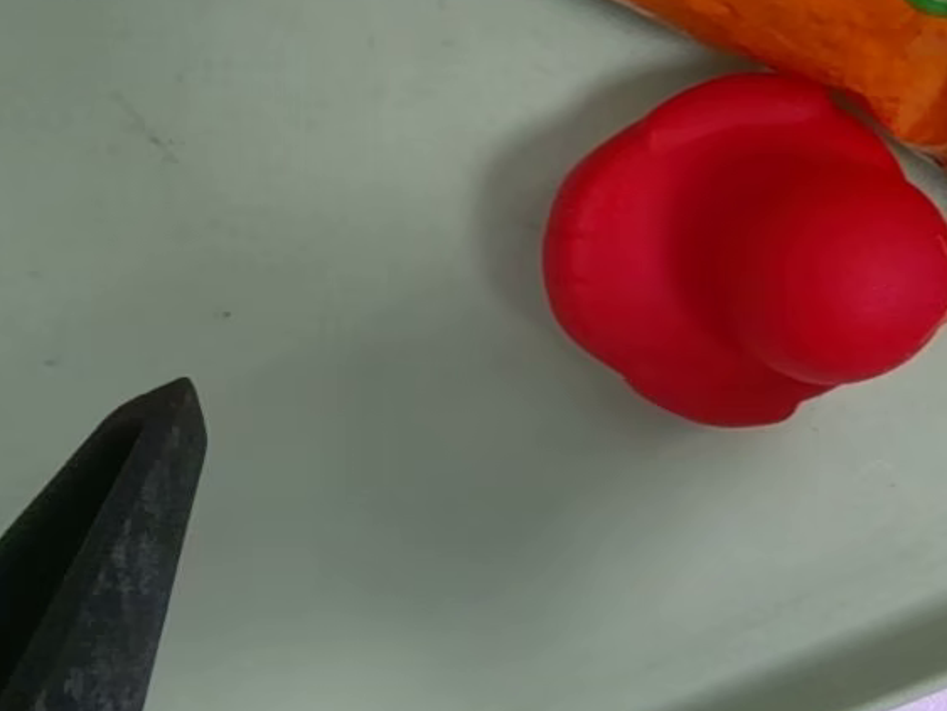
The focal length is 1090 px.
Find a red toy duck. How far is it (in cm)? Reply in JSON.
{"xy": [749, 253], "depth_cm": 12.8}
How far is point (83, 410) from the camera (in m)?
0.168
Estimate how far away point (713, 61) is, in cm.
15.2
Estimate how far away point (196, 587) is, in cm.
17.6
